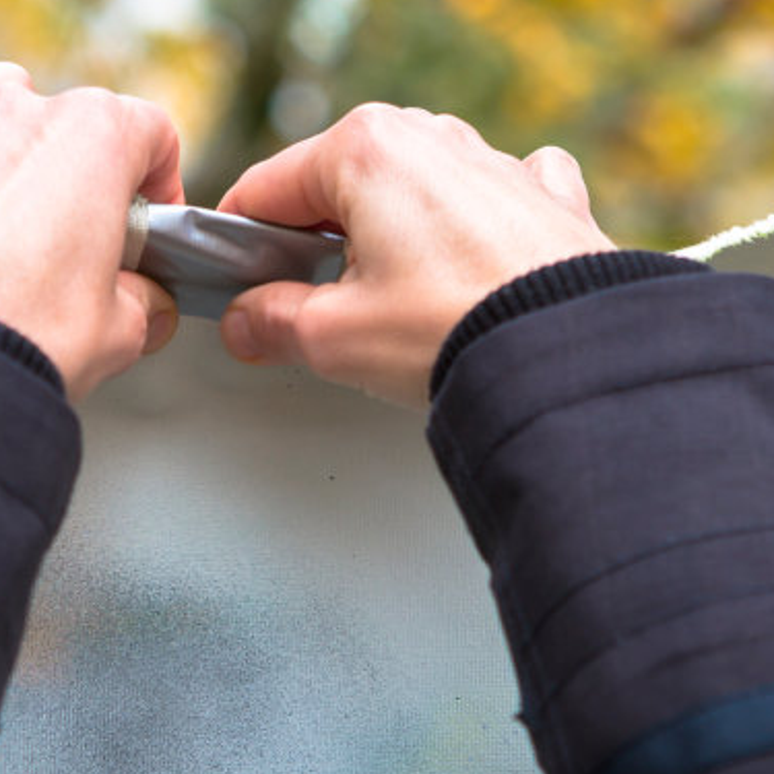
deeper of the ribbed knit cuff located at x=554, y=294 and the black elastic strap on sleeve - the ribbed knit cuff
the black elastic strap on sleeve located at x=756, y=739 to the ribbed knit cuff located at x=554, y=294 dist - 14.7 cm
